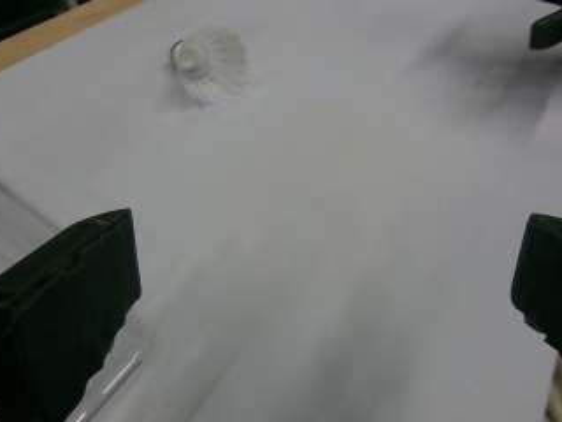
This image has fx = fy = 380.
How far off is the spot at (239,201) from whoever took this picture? about 27 centimeters
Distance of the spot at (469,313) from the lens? about 22 centimeters
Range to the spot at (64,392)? about 7 centimeters
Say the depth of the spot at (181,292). about 23 centimeters
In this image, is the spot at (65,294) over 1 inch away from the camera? yes
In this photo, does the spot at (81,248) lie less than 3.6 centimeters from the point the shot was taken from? no
